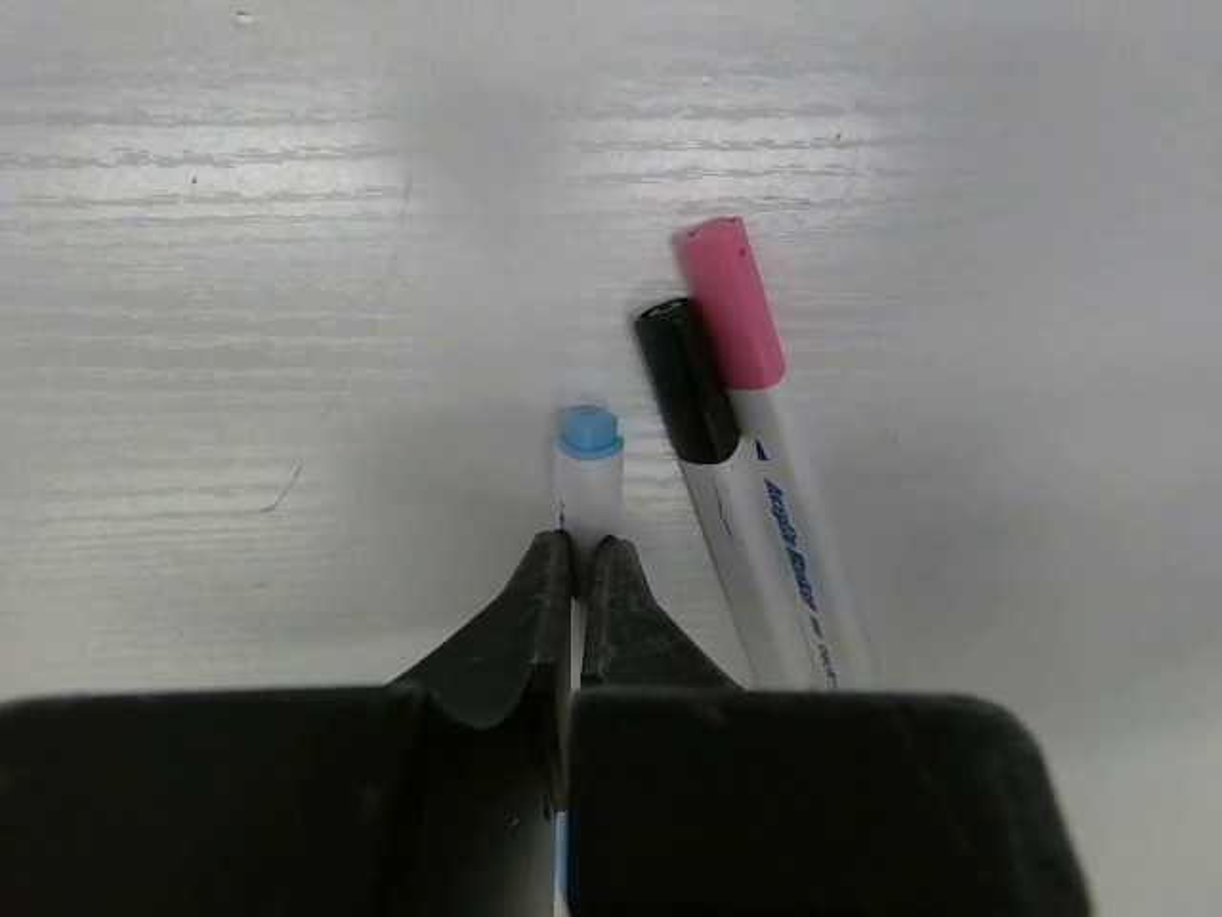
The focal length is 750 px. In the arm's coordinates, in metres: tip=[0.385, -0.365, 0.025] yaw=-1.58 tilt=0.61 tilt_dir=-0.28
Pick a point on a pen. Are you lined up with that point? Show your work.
Pen: at (697, 415)
Going straight down, the gripper lands at: (583, 541)
Error right in the picture ~ 0.021 m
Error up in the picture ~ 0.028 m
Picture right, in the arm's axes = (cos(yaw), sin(yaw)) = (cos(-1.58), sin(-1.58)) = (-0.009, -1.000)
Picture up, in the arm's axes = (-sin(yaw), cos(yaw)) = (1.000, -0.009)
Move = error right * picture right + error up * picture up = 0.021 * (-0.009, -1.000) + 0.028 * (1.000, -0.009) = (0.028, -0.021) m
Goal = tip + move = (0.385, -0.365) + (0.028, -0.021) = (0.413, -0.386) m
Length of the move = sqrt(0.028**2 + (-0.021)**2) = 0.035 m
Lined up (within 0.02 m)? 0.035 >= 0.02, so no
